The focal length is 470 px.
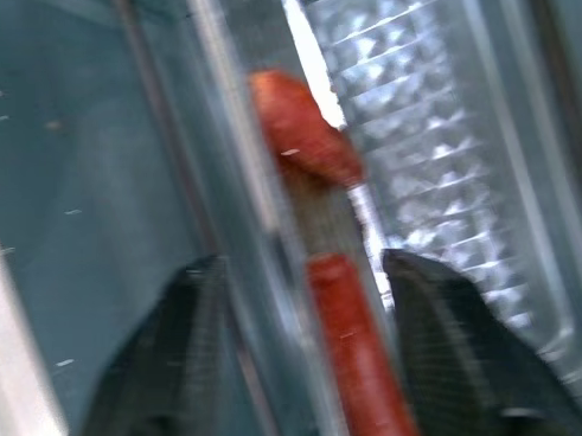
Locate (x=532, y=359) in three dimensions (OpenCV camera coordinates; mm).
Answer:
(34, 20, 68)

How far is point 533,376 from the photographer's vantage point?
0.212 ft

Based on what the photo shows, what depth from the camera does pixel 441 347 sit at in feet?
0.238

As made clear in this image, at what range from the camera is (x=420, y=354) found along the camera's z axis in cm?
8.3

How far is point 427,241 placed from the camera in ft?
1.072

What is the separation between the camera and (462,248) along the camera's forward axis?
0.321m

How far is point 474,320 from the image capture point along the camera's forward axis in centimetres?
7.2

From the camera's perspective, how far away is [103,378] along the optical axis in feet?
0.212

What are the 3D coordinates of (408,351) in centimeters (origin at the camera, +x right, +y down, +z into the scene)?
(2.2, 2.6, 9.0)

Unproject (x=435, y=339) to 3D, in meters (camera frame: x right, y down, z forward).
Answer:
(0.023, 0.019, 0.075)

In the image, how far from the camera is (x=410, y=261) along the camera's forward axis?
3.66 inches

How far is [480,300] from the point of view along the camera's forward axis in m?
0.077

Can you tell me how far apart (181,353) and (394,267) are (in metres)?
0.047
